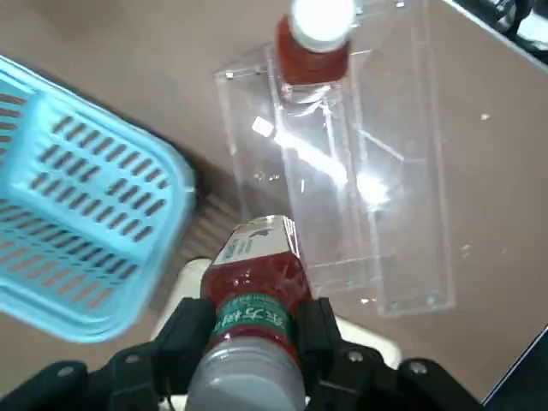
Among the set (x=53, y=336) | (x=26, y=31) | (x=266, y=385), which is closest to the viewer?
(x=266, y=385)

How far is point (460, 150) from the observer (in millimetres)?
487

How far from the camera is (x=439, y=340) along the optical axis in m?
0.537

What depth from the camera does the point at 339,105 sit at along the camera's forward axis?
478mm

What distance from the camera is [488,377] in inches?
21.52

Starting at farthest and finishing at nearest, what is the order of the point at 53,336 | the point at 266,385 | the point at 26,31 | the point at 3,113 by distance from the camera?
1. the point at 53,336
2. the point at 26,31
3. the point at 3,113
4. the point at 266,385

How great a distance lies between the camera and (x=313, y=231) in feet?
1.664

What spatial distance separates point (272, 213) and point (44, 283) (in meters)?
0.301

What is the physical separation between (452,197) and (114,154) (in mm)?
512

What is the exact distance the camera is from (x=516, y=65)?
46.8cm

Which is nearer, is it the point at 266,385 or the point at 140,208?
the point at 266,385

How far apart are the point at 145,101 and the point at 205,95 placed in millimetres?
89

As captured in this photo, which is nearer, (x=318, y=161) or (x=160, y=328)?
(x=318, y=161)

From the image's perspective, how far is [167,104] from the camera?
481mm

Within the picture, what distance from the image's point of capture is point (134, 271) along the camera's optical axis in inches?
18.68

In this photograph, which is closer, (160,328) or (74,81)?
(74,81)

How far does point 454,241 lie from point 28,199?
65.5cm

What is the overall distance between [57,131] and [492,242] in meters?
0.679

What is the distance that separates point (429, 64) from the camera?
0.469m

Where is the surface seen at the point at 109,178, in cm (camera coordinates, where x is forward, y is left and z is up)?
(49.6, 25.2, 4.6)

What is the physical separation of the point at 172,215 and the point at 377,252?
324mm

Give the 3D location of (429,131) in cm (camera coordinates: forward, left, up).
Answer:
(48.3, -22.4, 11.4)

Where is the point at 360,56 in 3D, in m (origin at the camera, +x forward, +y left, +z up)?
(0.467, -0.118, 0.217)
